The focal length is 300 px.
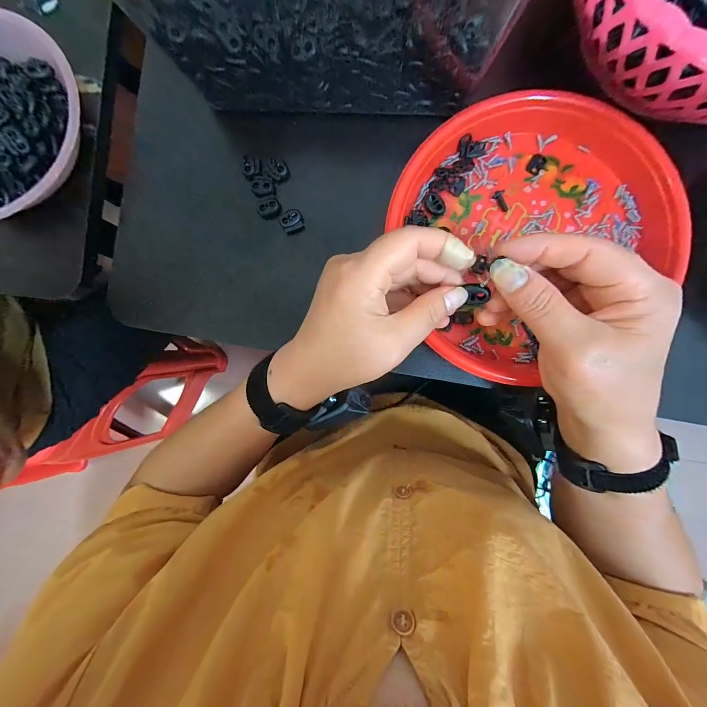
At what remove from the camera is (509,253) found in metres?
0.167

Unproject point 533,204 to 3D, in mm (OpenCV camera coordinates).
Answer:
(160, -132, 263)

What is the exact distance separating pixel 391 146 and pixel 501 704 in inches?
15.35

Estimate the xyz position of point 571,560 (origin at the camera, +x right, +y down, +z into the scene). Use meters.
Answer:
(0.157, 0.149, 0.213)

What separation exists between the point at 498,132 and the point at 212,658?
41.1 centimetres

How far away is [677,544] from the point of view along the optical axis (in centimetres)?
22.9

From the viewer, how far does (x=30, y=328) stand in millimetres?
440

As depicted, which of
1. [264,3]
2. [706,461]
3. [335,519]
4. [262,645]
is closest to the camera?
[262,645]

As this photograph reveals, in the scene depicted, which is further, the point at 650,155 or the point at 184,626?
the point at 650,155

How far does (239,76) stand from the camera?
0.231 meters

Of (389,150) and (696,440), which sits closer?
(389,150)

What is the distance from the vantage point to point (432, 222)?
0.270 meters

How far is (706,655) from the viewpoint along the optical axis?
18.7cm

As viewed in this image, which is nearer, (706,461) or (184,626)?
(184,626)

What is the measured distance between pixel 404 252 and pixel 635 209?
0.795 ft

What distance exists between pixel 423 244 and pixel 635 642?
26.4 cm

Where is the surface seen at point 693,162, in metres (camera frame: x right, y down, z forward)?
(0.290, -0.163, 0.253)

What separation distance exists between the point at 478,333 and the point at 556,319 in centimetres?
11.2

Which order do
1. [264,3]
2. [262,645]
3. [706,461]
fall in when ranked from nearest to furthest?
[262,645] < [264,3] < [706,461]

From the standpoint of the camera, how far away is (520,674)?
0.148m

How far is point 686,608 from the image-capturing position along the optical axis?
0.213 meters

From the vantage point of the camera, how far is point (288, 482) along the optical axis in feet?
0.773
